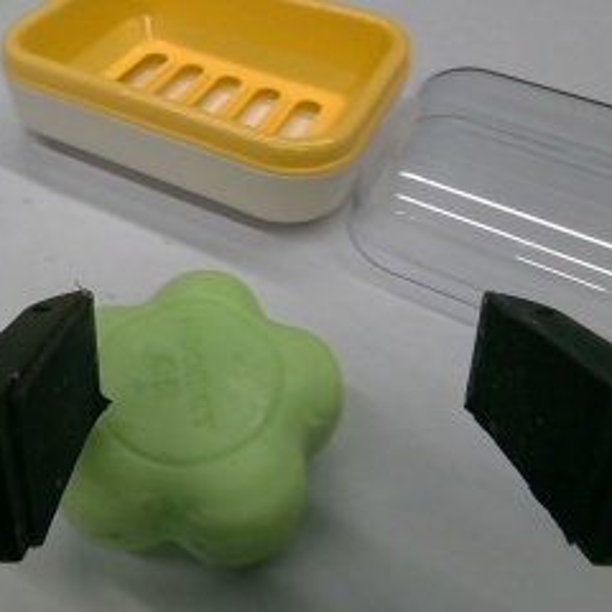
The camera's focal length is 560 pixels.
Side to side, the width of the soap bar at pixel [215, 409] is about 2 inches.
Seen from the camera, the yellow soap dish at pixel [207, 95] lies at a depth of 9 inches.
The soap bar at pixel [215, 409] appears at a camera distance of 4 inches.
